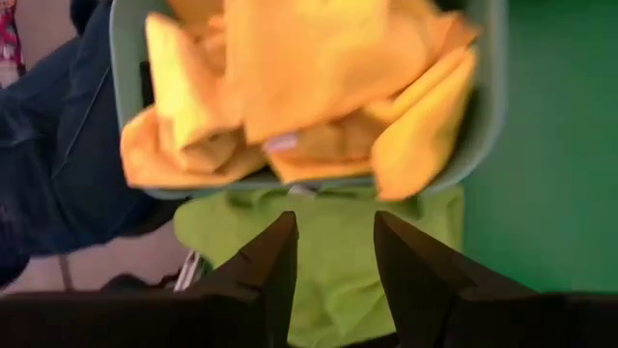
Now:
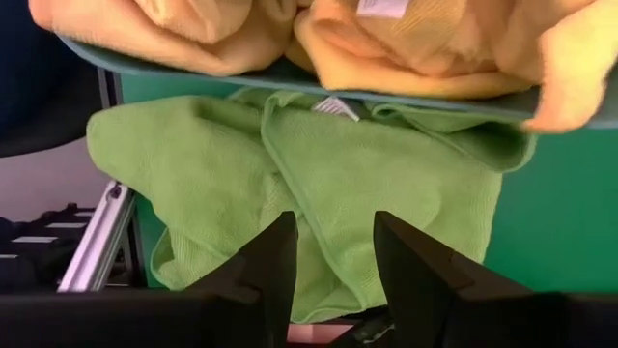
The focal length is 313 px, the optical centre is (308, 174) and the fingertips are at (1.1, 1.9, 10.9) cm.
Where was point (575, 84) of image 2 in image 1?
[391, 170]
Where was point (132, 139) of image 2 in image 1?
[197, 223]
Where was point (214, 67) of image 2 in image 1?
[220, 182]
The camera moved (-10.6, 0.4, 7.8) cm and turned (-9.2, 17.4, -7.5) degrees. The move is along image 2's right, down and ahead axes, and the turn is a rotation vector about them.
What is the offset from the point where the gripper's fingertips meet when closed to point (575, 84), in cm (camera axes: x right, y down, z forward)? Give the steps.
In image 1: (391, 170)
Lens distortion: small
Corrected for the turn = (391, 170) rotated by (9.2, -17.4, 7.5) degrees = (298, 124)
Disparity in x = 298 − 575 = -277 px
Pixels from centre = 298 − 308 = -10 px
Depth = (focal length × move right − pixels from centre × move ahead) / disparity = (313 × (-10.6) − (-10) × 7.8) / (-277) = (-3317.8 − (-78)) / (-277) = -3239.8 / (-277) = 11.7 cm
Right of the camera = (x − centre x) × depth / focal length = (575 − 308) × 11.7 / 313 = 10.0 cm
Down from the camera = (y − centre y) × depth / focal length = (84 − 174) × 11.7 / 313 = -3.4 cm
From the fingertips = (right, down, depth) − fingertips = (10.0, -3.4, 11.7) − (1.1, 1.9, 10.9) = (8.9, -5.3, 0.8) cm
Between the fingers? no
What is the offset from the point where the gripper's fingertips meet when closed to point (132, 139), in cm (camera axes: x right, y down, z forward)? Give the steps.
In image 1: (197, 223)
Lens distortion: small
Corrected for the turn = (197, 223) rotated by (9.2, -17.4, 7.5) degrees = (71, 152)
Disparity in x = 71 − 132 = -61 px
Pixels from centre = 71 − 308 = -237 px
Depth = (focal length × move right − pixels from centre × move ahead) / disparity = (313 × (-10.6) − (-237) × 7.8) / (-61) = (-3317.8 − (-1848.6)) / (-61) = -1469.2 / (-61) = 24.1 cm
Right of the camera = (x − centre x) × depth / focal length = (132 − 308) × 24.1 / 313 = -13.6 cm
Down from the camera = (y − centre y) × depth / focal length = (139 − 174) × 24.1 / 313 = -2.7 cm
From the fingertips = (right, down, depth) − fingertips = (-13.6, -2.7, 24.1) − (1.1, 1.9, 10.9) = (-14.7, -4.6, 13.2) cm
Between the fingers? no
